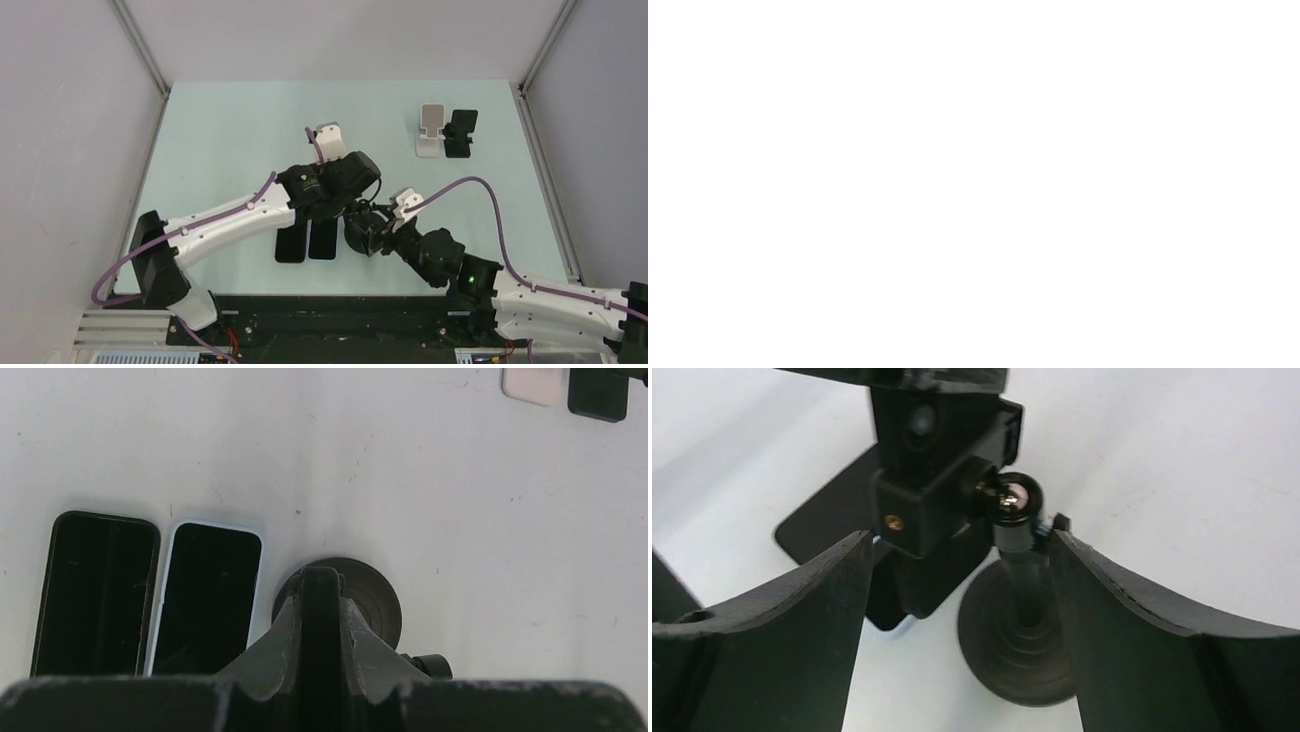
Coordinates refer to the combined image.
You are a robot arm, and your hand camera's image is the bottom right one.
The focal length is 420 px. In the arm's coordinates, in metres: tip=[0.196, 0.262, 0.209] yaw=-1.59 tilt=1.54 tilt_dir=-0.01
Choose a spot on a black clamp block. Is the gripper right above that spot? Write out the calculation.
Black clamp block: pixel (937, 514)
Where the gripper would land: (990, 676)
Offset right in the image: about -0.009 m
Offset up in the image: about 0.015 m
Image right, in the arm's axes = (cos(yaw), sin(yaw)) = (cos(-1.59), sin(-1.59)) = (-0.019, -1.000)
Image up, in the arm's axes = (-sin(yaw), cos(yaw)) = (1.000, -0.019)
Move = offset right * image right + offset up * image up = -0.009 * (-0.019, -1.000) + 0.015 * (1.000, -0.019) = (0.015, 0.009) m
Target = tip + move = (0.196, 0.262) + (0.015, 0.009) = (0.211, 0.271) m
Length of the move = sqrt(0.015^2 + 0.009^2) = 0.017 m
Lined up (within 0.02 m)? 0.017 < 0.02, so yes
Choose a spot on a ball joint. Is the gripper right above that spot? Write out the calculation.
Ball joint: pixel (1014, 499)
Where the gripper would land: (990, 676)
Offset right in the image: about 0.022 m
Offset up in the image: about 0.022 m
Image right, in the arm's axes = (cos(yaw), sin(yaw)) = (cos(-1.59), sin(-1.59)) = (-0.019, -1.000)
Image up, in the arm's axes = (-sin(yaw), cos(yaw)) = (1.000, -0.019)
Move = offset right * image right + offset up * image up = 0.022 * (-0.019, -1.000) + 0.022 * (1.000, -0.019) = (0.022, -0.022) m
Target = tip + move = (0.196, 0.262) + (0.022, -0.022) = (0.218, 0.240) m
Length of the move = sqrt(0.022^2 + (-0.022)^2) = 0.031 m
Lined up (within 0.02 m)? 0.031 >= 0.02, so no
